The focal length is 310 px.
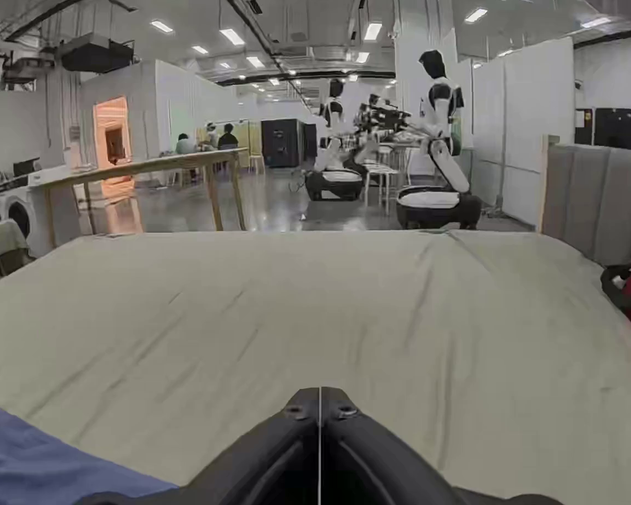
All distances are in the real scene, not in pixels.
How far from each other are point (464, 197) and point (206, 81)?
8.004m

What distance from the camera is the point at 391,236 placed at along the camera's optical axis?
102.2cm

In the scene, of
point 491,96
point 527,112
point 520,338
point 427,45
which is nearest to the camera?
point 520,338

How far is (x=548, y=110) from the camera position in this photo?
203.2cm

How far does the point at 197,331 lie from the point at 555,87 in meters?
3.031

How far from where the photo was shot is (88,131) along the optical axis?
20.392ft

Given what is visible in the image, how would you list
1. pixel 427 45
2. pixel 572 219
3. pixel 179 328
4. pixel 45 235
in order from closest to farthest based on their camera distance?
pixel 179 328 → pixel 572 219 → pixel 45 235 → pixel 427 45

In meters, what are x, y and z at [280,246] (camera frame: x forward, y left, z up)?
(0.965, 0.109, 0.020)

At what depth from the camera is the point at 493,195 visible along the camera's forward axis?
10.310ft

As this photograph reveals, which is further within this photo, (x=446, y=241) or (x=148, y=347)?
(x=446, y=241)

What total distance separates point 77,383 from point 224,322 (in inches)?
11.11

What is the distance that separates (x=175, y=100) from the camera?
6674mm

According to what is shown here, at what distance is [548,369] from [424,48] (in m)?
6.248

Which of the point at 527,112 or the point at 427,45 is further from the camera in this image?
the point at 427,45

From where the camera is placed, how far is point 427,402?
0.347 m

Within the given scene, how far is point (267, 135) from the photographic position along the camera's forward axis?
7851mm

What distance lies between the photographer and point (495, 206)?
309.5 cm

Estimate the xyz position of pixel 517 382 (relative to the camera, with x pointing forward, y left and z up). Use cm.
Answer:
(35.6, -28.5, -18.2)

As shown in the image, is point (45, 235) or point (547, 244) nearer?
point (547, 244)

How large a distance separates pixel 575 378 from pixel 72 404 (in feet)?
2.407

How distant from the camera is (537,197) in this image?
2.386 metres

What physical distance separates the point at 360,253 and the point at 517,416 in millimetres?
620

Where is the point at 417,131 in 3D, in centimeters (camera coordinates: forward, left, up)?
(224.8, -79.2, 95.3)
